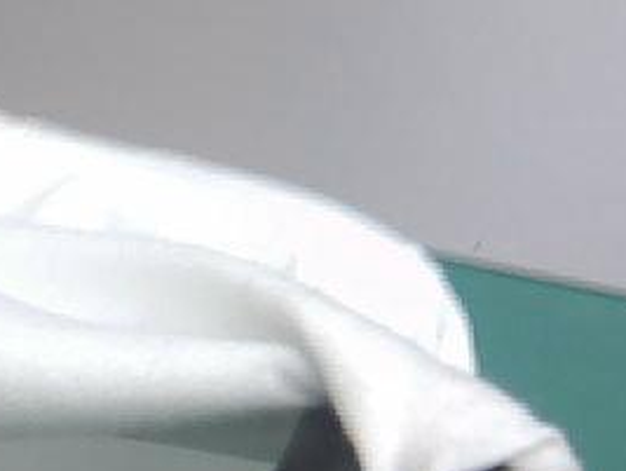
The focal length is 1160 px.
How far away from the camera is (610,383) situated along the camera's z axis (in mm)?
399

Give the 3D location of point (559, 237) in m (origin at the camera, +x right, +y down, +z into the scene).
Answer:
(0.095, 0.001, 0.442)

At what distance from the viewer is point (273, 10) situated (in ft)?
1.696

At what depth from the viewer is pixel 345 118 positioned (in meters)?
0.482

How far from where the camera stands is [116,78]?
50.1cm

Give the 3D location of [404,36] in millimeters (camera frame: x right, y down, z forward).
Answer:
(40, -87, 502)

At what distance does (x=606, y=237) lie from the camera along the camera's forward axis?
1.445 ft

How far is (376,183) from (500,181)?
50 mm

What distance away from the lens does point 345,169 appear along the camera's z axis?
18.40 inches

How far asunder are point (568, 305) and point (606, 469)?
0.210 ft

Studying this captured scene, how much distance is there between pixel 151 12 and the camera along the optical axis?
1.710 feet

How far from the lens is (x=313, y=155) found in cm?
47.2

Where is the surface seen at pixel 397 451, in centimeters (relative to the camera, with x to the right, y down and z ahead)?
(0.8, 2.0, 10.6)

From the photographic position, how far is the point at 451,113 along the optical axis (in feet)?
1.570
